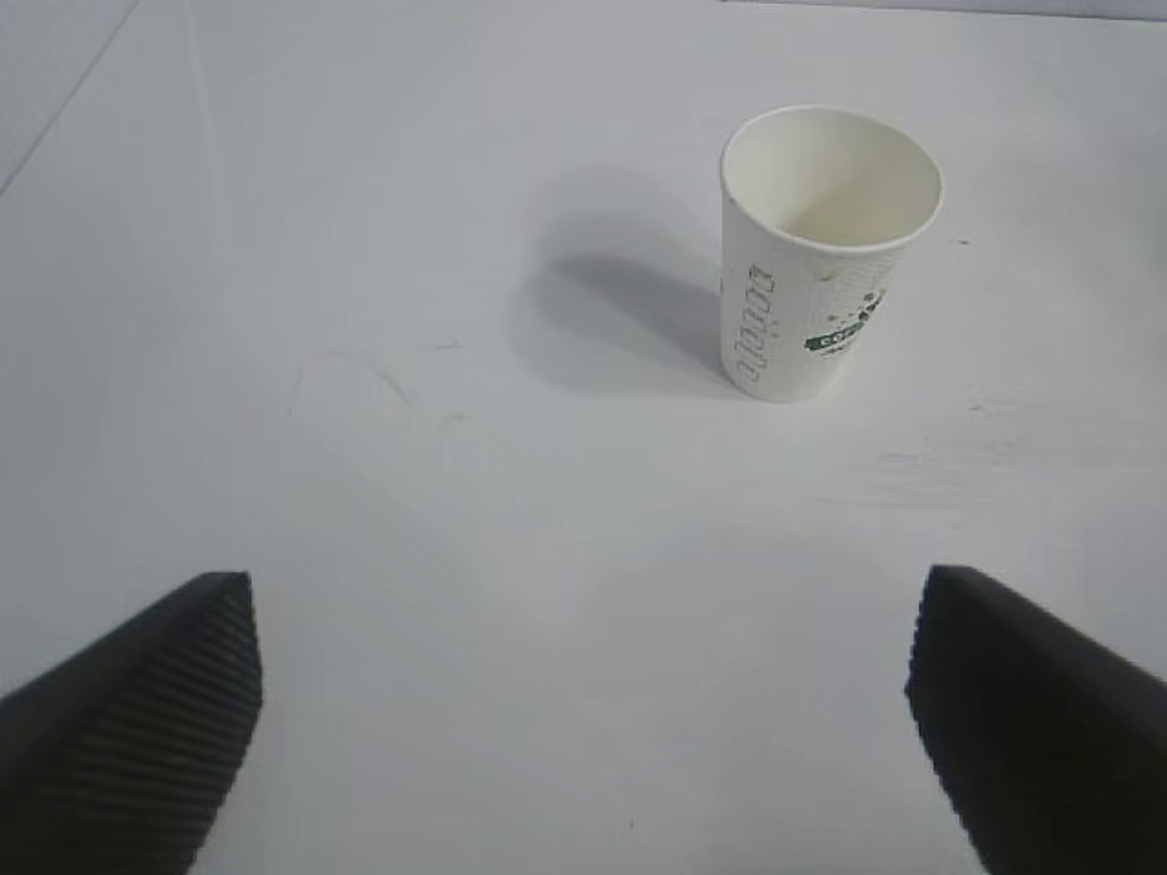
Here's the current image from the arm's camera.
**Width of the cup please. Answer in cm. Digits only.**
7.0

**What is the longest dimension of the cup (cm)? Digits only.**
11.4

